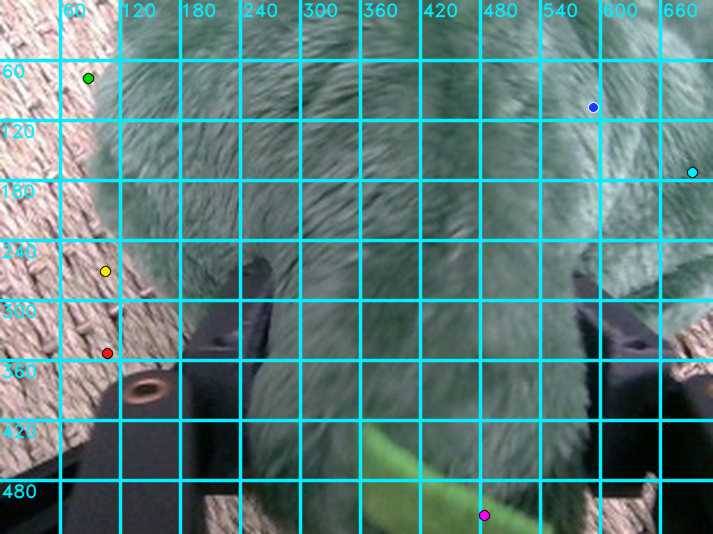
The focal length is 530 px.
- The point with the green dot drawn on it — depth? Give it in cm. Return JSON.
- {"value_cm": 17.1}
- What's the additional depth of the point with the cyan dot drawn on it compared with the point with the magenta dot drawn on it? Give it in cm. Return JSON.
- {"value_cm": 3.4}
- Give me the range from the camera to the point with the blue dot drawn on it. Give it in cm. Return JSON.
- {"value_cm": 9.1}
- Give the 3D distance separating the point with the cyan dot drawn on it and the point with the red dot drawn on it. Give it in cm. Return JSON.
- {"value_cm": 15.4}
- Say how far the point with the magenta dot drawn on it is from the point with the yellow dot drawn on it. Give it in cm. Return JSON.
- {"value_cm": 13.3}
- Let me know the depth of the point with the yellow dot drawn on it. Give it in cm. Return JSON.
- {"value_cm": 15.8}
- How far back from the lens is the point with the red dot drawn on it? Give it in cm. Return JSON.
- {"value_cm": 15.3}
